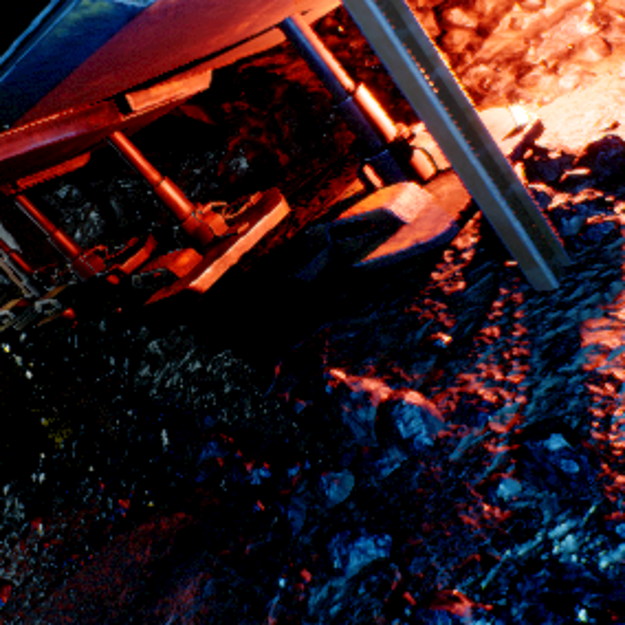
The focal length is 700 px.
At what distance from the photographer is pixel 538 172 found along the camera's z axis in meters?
4.23

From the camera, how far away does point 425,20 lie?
657 centimetres

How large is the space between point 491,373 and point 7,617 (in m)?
2.72

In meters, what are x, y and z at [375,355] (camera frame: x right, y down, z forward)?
(0.29, 0.19, 3.81)

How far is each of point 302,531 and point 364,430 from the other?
535 mm

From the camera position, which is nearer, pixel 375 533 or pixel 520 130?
pixel 375 533

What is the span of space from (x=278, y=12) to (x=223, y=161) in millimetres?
5407

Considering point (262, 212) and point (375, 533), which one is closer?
point (375, 533)

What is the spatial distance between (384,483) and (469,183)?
51.2 inches

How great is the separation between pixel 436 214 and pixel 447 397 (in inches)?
62.1

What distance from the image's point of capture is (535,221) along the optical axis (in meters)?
3.33

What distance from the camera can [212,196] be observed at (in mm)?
9774

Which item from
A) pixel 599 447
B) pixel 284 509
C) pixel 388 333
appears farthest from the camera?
pixel 388 333

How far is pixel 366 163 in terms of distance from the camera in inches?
207

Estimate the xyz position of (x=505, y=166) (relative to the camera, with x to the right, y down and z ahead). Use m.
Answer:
(0.81, -0.66, 3.20)

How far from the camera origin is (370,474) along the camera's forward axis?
10.0ft

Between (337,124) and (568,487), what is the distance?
6.25 metres

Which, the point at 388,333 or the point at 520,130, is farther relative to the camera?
the point at 520,130

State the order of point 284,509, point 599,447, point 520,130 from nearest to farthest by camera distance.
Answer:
1. point 599,447
2. point 284,509
3. point 520,130

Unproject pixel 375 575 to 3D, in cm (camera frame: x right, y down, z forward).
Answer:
(19, 89, 267)

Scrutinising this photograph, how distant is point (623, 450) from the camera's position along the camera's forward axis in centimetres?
250

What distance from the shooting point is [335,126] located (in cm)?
809

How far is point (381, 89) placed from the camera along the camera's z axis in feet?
24.2
